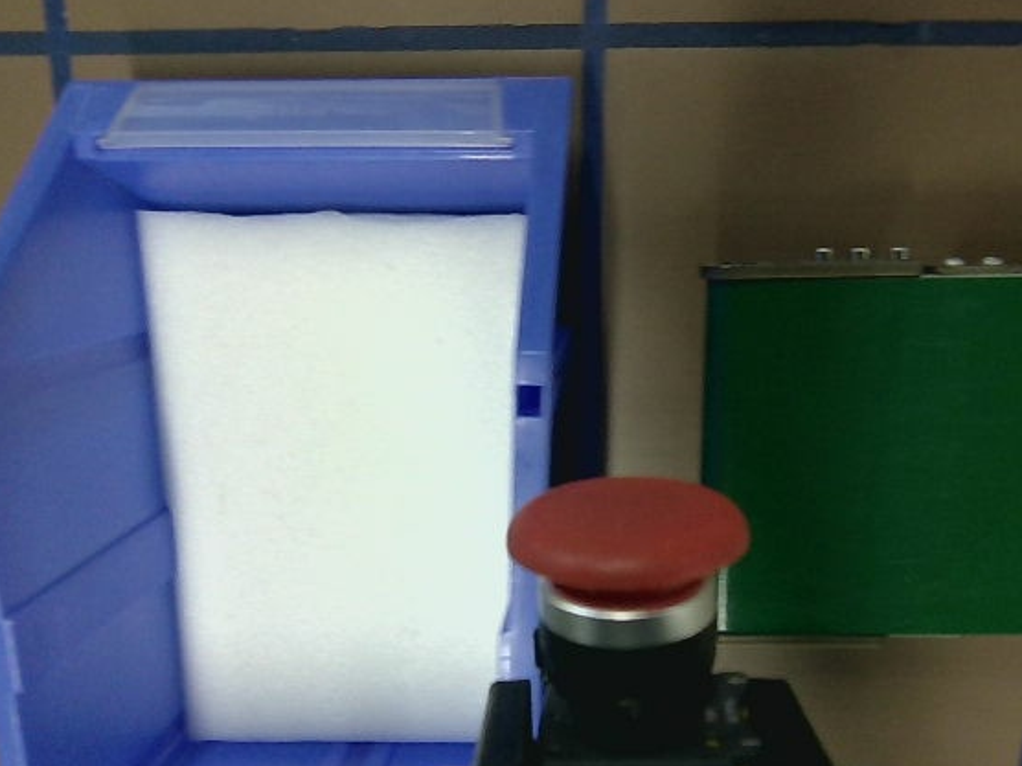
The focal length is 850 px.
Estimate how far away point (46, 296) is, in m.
0.314
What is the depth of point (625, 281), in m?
0.398
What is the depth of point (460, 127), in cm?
32.3
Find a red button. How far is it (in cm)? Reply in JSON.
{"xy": [614, 540], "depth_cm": 13.9}
